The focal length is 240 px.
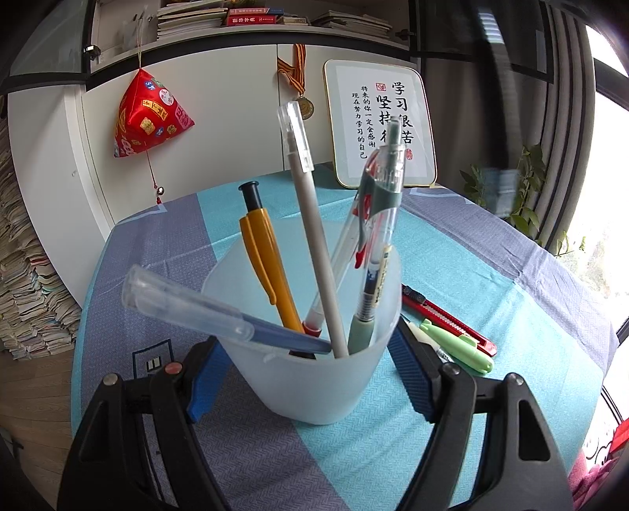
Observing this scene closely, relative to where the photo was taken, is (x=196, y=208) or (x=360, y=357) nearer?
(x=360, y=357)

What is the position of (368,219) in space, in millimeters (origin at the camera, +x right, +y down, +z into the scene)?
(19, -13, 84)

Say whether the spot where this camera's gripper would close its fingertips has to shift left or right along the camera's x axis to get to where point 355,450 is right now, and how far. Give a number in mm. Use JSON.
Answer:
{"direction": "right", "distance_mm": 22}

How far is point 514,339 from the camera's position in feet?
0.47

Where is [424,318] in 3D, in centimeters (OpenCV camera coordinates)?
(8.6, 4.9, 17.5)

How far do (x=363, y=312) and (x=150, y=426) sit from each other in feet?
0.51

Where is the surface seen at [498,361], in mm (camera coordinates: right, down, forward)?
(140, 80, 132)

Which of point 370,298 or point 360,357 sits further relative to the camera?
point 370,298

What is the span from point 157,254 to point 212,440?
0.22 meters

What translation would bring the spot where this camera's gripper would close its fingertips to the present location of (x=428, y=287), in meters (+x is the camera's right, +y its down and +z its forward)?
(0.103, -0.007, 0.072)

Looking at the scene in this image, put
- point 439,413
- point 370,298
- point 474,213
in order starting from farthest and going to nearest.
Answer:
point 474,213, point 370,298, point 439,413

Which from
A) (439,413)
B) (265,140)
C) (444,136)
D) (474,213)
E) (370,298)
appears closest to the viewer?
(439,413)

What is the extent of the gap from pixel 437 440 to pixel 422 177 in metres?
0.41

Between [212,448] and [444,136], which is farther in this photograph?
[444,136]

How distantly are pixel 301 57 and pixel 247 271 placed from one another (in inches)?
25.14

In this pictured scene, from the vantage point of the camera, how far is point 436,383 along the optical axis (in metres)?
0.07

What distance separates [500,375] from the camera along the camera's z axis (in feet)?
0.40

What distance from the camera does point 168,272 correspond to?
0.720 feet

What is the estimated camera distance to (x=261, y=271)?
10.0cm

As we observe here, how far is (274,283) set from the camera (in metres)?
0.10

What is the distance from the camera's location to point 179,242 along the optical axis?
264 mm

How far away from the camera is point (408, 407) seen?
0.392 ft

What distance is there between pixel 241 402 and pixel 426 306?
15.3 cm

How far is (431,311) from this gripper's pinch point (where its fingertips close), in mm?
101

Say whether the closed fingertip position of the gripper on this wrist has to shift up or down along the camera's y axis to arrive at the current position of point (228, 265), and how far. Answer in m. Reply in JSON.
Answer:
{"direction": "up", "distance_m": 0.031}

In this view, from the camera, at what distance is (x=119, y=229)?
298 millimetres

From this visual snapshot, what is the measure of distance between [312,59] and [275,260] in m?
0.66
